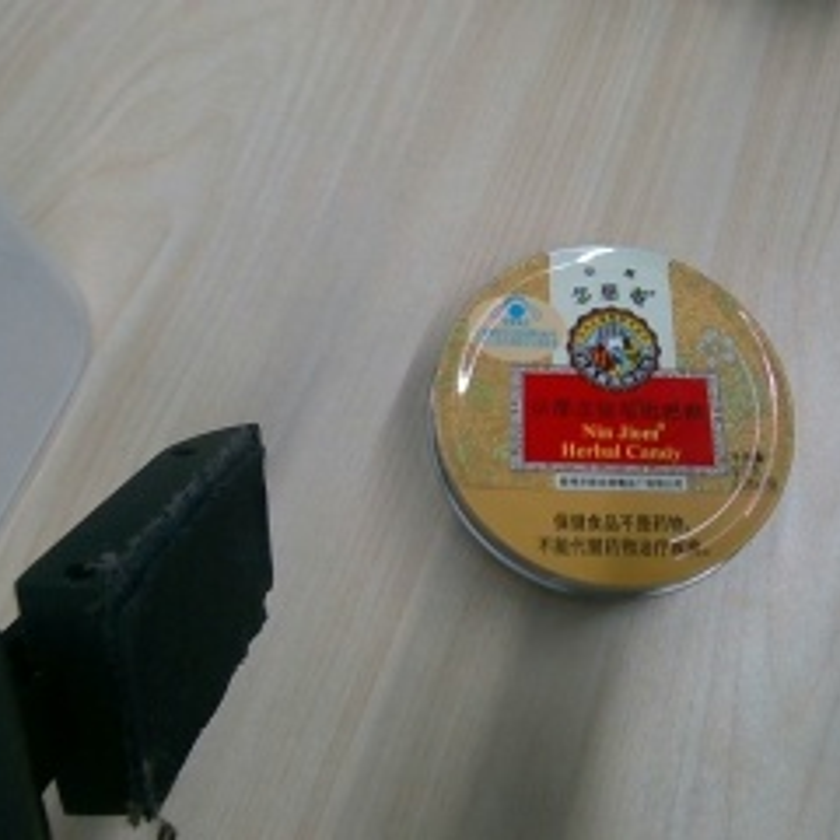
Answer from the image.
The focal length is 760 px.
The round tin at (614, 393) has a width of 7 cm.
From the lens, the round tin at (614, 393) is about 15 cm away.
